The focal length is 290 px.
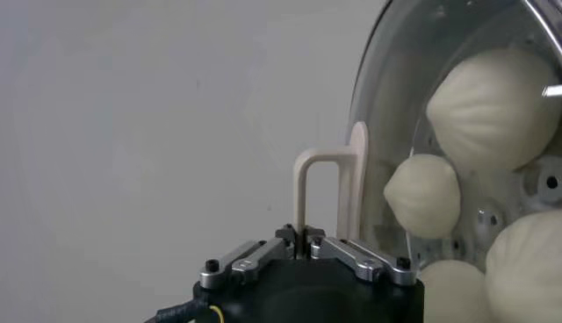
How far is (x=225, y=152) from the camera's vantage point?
0.53 m

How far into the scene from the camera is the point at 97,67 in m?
0.50

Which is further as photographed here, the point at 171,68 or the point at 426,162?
the point at 171,68

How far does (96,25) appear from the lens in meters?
0.49

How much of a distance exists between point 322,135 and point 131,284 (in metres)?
0.46

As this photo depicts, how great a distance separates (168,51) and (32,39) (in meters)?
0.23

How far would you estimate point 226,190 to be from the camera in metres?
0.54

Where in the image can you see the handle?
(329, 184)

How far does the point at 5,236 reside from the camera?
0.53 meters

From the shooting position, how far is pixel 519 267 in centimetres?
12.6

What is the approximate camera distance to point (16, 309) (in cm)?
54.0

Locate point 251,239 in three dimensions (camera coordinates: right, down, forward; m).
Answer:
(-0.062, 0.143, 0.552)

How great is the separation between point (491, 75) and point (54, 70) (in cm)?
63.0

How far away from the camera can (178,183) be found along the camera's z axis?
53.1 centimetres

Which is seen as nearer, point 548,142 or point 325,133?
point 548,142

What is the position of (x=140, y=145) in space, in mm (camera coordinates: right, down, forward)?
(-260, -34, 520)

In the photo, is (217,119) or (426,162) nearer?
(426,162)

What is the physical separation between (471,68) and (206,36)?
446mm
